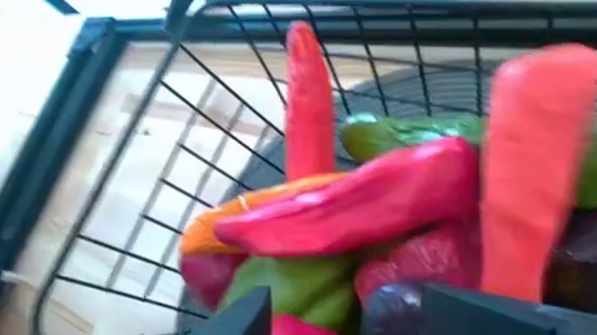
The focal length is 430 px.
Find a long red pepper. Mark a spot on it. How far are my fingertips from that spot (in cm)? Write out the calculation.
Where the fingertips would meet: at (350, 301), depth ≈ 10.9 cm
Long red pepper: at (308, 123), depth ≈ 24.4 cm
Ahead = object depth − fingertip depth = 24.4 − 10.9 = 13.5 cm
Right of the fingertips ≈ -1.1 cm
Down from the fingertips ≈ -7.9 cm
Distance = √(ahead² + right² + down²) = √(13.5² + (-1.1)² + (-7.9)²) = 15.7 cm
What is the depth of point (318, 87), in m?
0.235
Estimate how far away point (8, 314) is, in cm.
45.4
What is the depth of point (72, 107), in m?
0.509
